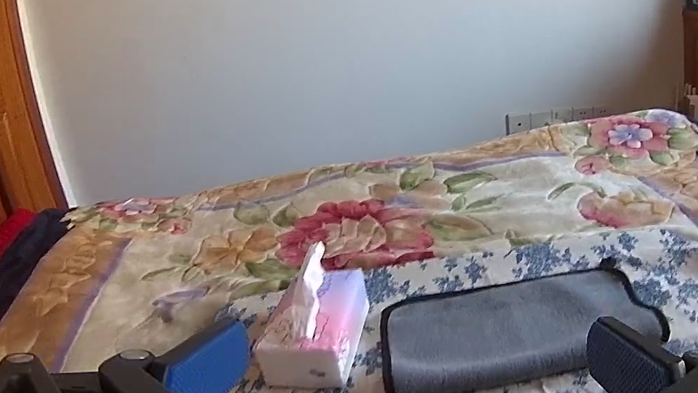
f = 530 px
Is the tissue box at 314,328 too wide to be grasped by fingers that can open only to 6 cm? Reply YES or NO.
YES
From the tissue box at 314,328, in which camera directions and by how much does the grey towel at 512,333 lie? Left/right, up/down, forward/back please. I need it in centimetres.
Right by 20.9 cm, down by 1.4 cm and forward by 3.5 cm
